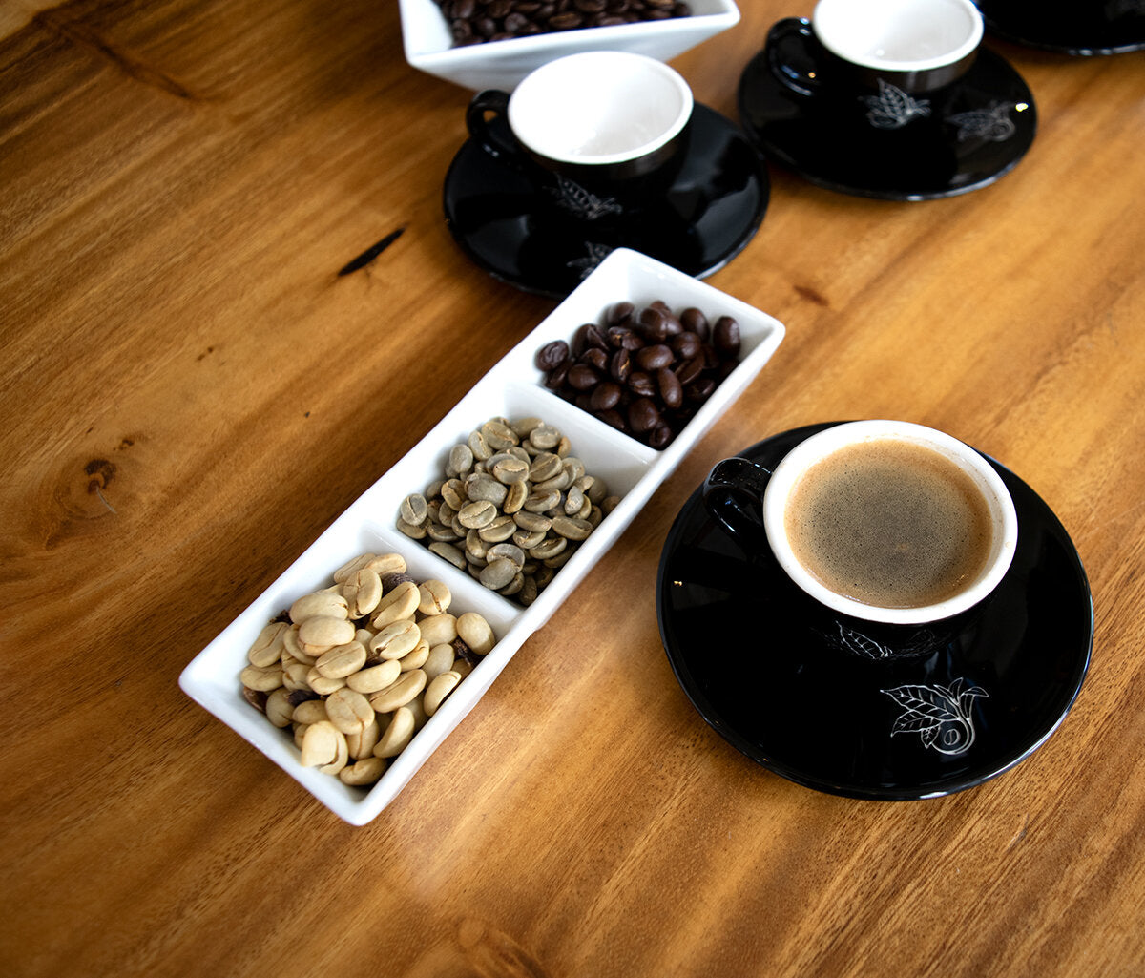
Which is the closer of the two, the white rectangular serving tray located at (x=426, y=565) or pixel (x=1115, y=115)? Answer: the white rectangular serving tray located at (x=426, y=565)
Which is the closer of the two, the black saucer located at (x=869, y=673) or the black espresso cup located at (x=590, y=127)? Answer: the black saucer
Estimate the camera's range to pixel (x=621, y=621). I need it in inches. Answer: 14.5 inches
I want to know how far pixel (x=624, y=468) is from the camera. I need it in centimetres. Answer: 37.3 centimetres
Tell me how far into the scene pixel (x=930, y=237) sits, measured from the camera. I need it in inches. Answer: 18.1 inches
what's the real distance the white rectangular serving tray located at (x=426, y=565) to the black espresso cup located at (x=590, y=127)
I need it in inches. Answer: 8.3 inches
